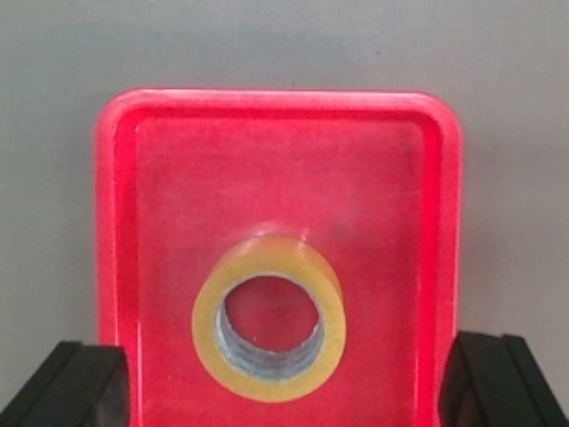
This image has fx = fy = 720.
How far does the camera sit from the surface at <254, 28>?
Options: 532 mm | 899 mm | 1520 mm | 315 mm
532 mm
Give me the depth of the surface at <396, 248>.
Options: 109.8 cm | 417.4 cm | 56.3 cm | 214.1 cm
56.3 cm
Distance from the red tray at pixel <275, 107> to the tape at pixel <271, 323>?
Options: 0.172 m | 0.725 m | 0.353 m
0.172 m
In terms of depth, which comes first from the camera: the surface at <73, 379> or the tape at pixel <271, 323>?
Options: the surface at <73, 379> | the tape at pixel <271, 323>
the surface at <73, 379>
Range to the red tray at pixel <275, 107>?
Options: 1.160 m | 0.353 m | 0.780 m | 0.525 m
0.525 m
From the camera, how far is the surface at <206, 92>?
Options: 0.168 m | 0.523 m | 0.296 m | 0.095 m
0.523 m
